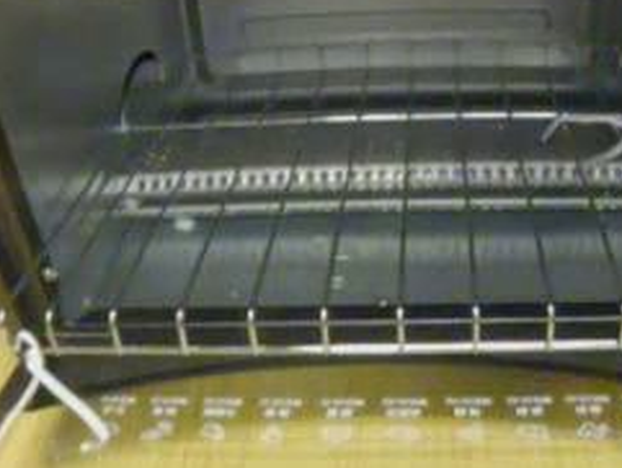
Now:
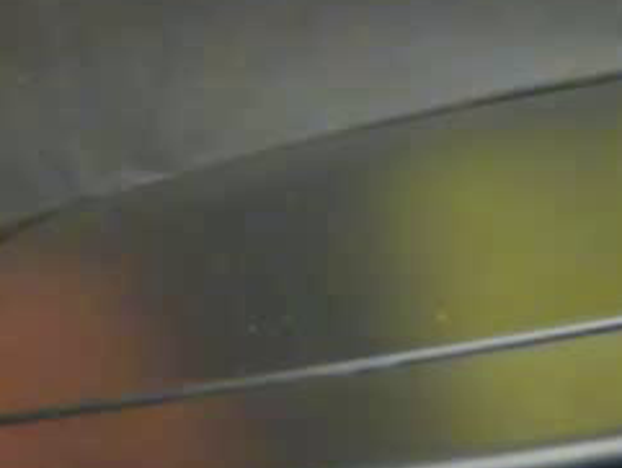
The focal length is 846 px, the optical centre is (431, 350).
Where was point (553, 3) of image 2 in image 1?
out of view
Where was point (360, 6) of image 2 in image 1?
out of view
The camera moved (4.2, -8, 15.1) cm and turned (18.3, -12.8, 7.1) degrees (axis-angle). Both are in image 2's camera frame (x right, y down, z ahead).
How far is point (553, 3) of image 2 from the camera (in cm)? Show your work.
Match in image 1: out of view, so can't triangulate
Estimated depth ≈ 40.6 cm
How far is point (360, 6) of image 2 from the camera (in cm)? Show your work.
Match in image 1: out of view, so can't triangulate
Estimated depth ≈ 42.1 cm
